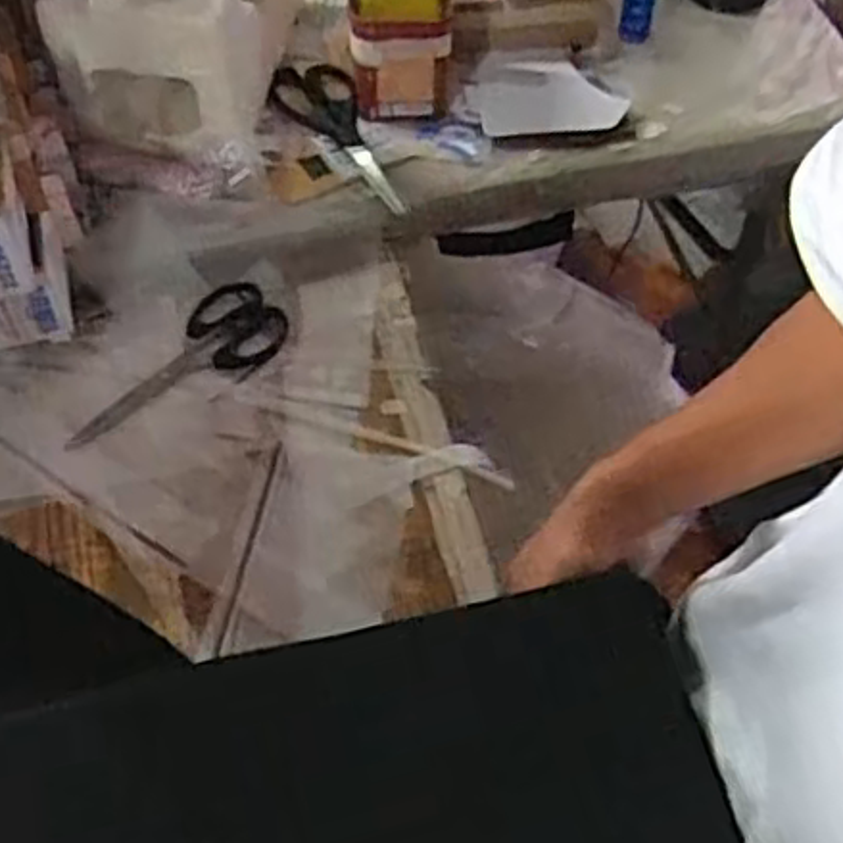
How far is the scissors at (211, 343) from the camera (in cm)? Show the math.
Edge pixels: (241, 281), (85, 446)
True size parallel to the image plane: about 16.4 cm
Size in pixels = sqrt((241 - 85)^2 + (446 - 281)^2) = 227 px
Focal length: about 1120 px
Distance = focal length * true size / size in pixels = 1120 * 16.4 / 227 = 80.9 cm
